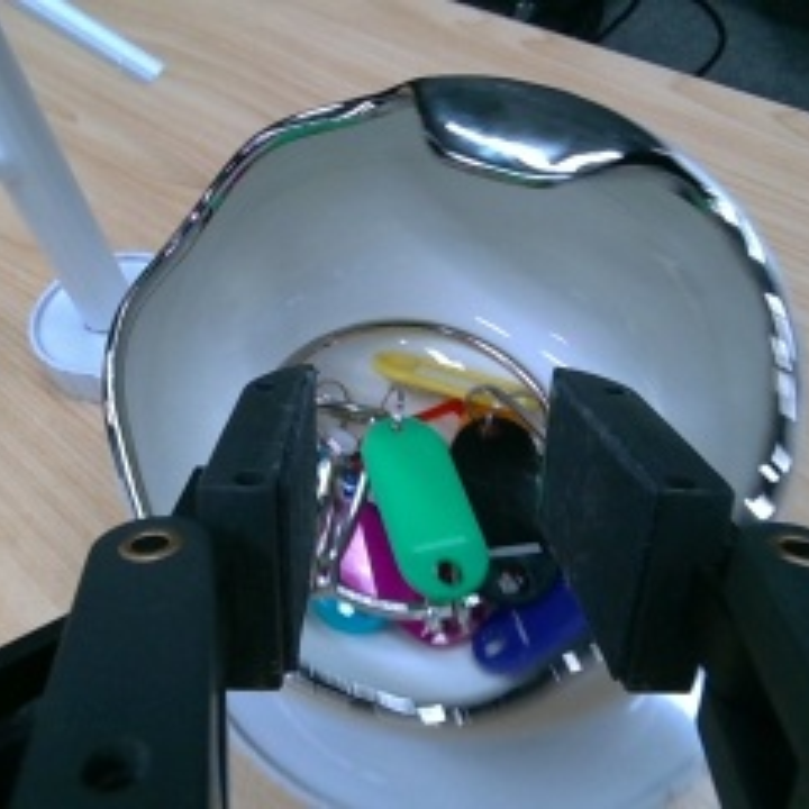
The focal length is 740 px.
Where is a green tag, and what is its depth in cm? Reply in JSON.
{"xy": [426, 507], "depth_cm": 16.8}
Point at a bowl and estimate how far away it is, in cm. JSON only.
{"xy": [264, 267], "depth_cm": 18.2}
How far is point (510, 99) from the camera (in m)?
0.129
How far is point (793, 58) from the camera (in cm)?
139.1
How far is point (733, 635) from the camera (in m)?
0.070
